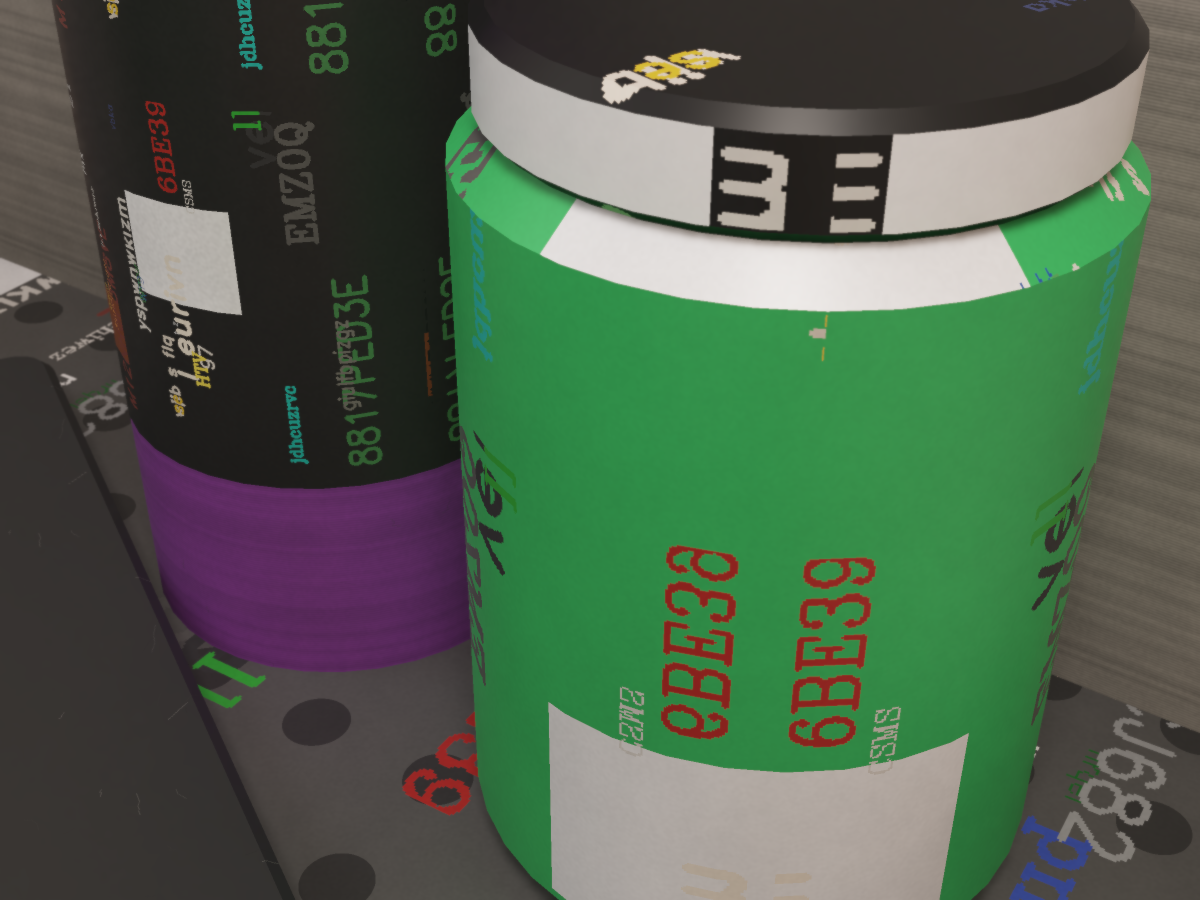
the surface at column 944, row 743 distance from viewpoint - 0.21 m
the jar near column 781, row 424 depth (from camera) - 0.17 m
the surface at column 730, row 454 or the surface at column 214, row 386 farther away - the surface at column 214, row 386
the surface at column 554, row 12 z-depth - 0.19 m
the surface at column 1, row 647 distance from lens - 0.27 m
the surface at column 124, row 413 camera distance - 0.36 m
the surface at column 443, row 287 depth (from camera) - 0.25 m
